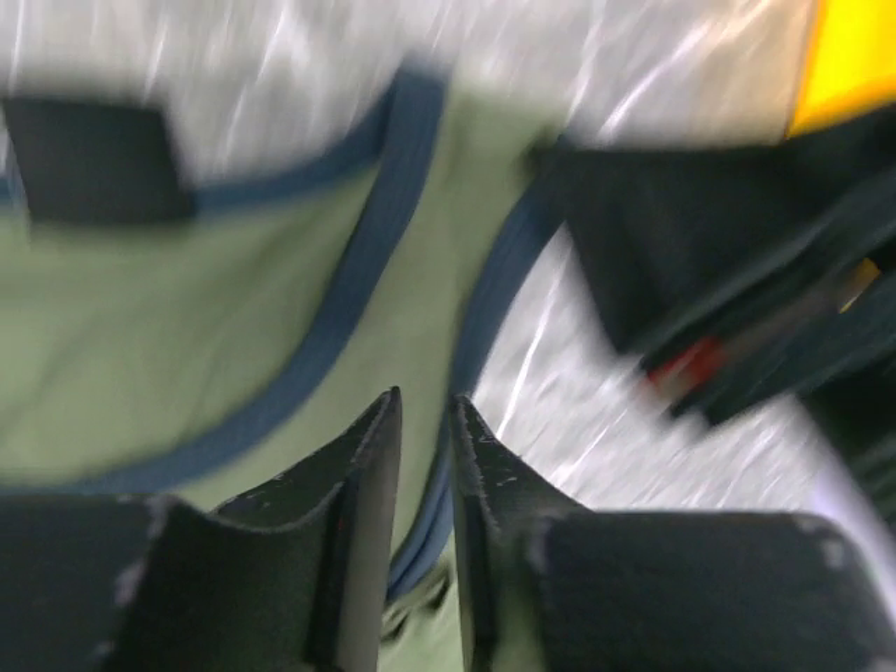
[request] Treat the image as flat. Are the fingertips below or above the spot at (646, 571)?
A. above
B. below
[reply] A. above
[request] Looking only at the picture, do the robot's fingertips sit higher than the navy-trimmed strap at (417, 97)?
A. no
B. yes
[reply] A. no
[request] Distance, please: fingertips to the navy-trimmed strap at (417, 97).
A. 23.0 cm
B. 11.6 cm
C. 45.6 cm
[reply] B. 11.6 cm
